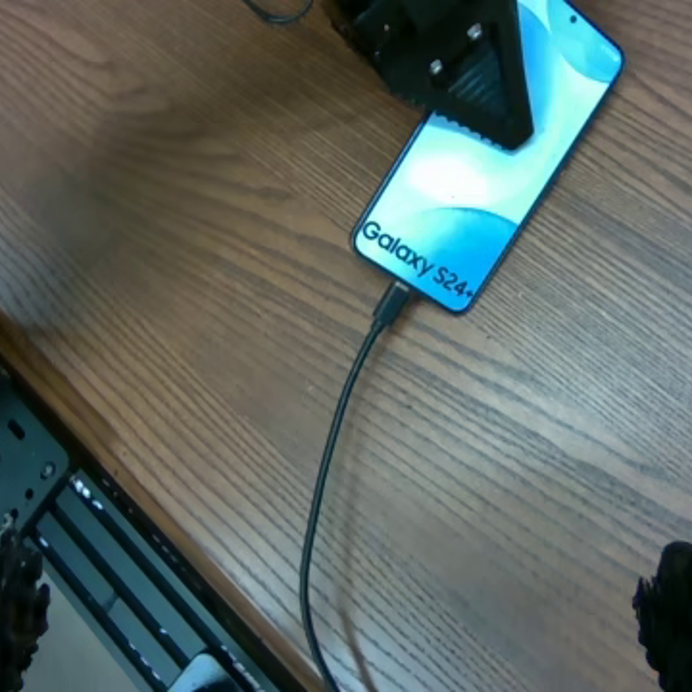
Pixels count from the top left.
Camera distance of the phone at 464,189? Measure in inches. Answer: It's 13.0 inches away.
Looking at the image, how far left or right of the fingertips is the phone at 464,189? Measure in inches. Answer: That's 2.2 inches to the right.
